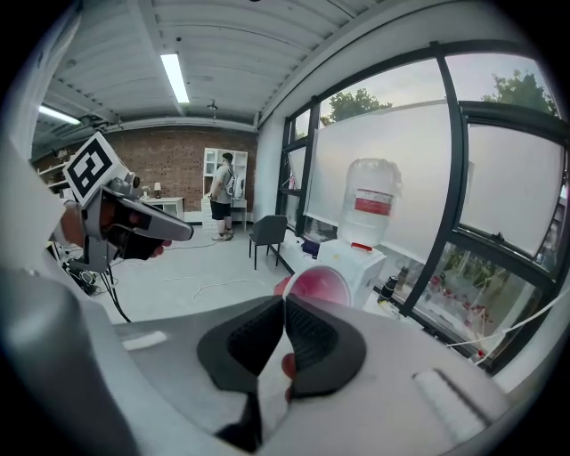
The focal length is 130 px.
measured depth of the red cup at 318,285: 13.3 centimeters
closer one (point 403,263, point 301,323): Point 301,323
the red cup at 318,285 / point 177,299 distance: 159.0 centimeters
